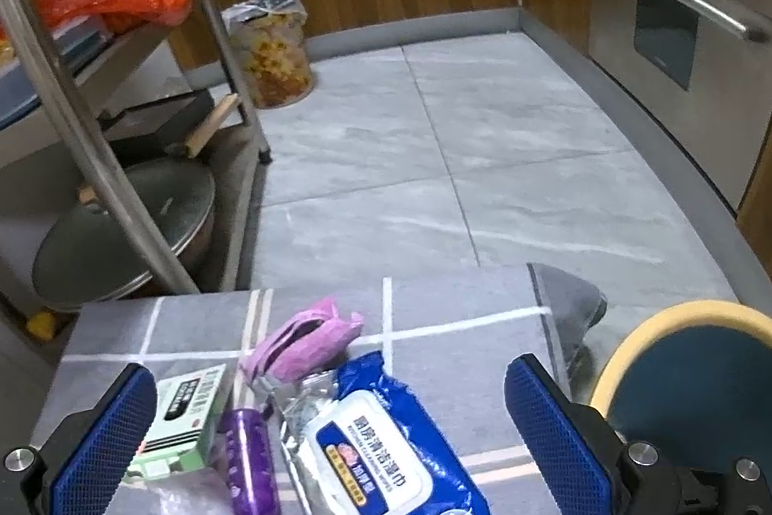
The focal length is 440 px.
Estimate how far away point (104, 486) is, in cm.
7.2
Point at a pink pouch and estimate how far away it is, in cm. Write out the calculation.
Pixel: (314, 336)
Endpoints: (285, 323), (321, 368)
Apparent size = √((321 − 285)² + (368 − 323)²) = 58 px
Actual size ≈ 4.5 cm
Depth = focal length × actual size ÷ apparent size = 440 × 4.5 ÷ 58 = 34.1 cm
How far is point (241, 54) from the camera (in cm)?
111.7
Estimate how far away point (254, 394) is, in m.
0.344
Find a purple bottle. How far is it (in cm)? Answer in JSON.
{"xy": [251, 477], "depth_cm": 27.5}
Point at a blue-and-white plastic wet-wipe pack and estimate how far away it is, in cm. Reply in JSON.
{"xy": [388, 499], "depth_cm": 24.1}
